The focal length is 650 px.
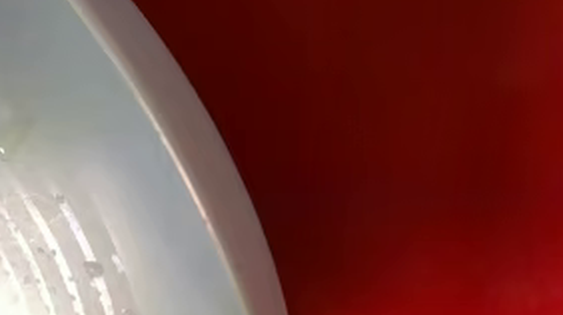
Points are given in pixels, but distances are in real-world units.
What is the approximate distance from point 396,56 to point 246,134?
1.10 inches

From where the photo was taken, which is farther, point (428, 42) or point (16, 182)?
point (16, 182)

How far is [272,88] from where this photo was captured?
10.2 centimetres

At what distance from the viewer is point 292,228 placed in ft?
0.35

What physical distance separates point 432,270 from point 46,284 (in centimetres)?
7.0

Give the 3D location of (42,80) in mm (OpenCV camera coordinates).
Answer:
(-38, -12, 105)

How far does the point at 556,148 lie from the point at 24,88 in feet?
0.27

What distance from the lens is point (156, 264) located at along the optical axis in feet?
0.35

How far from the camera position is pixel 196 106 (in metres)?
0.10

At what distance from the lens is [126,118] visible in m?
0.10

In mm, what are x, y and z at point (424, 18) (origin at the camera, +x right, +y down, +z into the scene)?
(19, -19, 89)

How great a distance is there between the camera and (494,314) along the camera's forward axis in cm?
9.6

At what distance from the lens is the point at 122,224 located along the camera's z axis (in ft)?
0.35

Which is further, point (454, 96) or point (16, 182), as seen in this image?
point (16, 182)

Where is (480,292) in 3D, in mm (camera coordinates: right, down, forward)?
(30, 20, 96)

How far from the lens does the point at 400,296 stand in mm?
102

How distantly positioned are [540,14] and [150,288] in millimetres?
73

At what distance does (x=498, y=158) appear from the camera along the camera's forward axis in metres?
0.09
